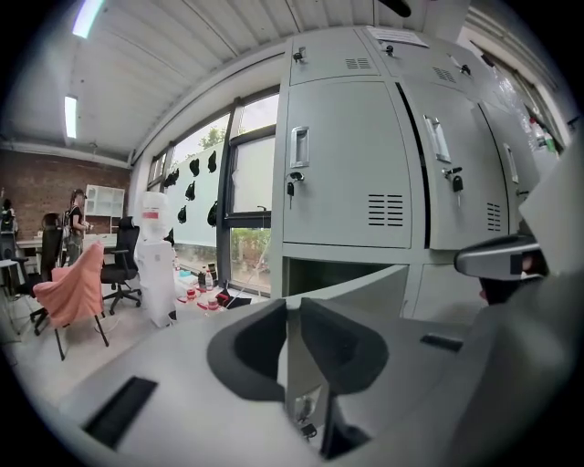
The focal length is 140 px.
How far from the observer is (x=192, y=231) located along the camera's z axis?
1524mm

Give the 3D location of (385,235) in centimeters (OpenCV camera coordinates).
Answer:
(17.1, 0.6, 22.9)

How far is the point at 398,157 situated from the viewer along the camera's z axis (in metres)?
0.214

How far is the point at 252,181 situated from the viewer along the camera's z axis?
119.3 cm

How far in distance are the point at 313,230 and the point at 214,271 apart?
132.5 cm

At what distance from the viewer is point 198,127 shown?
1554mm

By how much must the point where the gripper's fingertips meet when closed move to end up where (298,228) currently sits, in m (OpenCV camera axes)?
(0.003, -0.062, 0.175)

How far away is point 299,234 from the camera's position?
285 mm

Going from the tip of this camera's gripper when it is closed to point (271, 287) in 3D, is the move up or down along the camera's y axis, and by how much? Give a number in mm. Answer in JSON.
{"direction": "down", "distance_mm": 76}

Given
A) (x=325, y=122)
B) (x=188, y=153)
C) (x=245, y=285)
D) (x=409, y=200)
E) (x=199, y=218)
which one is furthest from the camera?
(x=188, y=153)

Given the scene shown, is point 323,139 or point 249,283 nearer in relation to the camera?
point 323,139

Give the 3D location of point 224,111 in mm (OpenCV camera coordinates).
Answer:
(-919, -1622, 1376)

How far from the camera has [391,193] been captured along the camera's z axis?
0.732 ft

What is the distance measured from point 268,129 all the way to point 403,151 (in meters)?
1.275

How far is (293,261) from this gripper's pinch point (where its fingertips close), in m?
0.221

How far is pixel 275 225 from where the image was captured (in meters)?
0.301

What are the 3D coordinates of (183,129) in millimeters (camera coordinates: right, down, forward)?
(-1814, -1702, 1595)

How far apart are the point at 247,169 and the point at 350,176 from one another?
1214mm

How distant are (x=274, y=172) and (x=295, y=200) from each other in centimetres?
8.5

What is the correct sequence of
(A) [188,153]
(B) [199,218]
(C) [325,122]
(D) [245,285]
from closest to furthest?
(C) [325,122]
(D) [245,285]
(B) [199,218]
(A) [188,153]

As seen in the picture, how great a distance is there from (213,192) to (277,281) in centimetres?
150.5

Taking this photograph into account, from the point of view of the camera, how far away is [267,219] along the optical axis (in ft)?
3.742

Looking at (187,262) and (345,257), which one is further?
(187,262)

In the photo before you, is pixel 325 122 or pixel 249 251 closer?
pixel 325 122

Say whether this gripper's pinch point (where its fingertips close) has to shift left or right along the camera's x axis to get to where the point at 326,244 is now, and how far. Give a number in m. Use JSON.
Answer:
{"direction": "right", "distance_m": 0.057}

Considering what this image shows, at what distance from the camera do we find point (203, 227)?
144.9 centimetres

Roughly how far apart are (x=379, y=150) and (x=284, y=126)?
0.228m
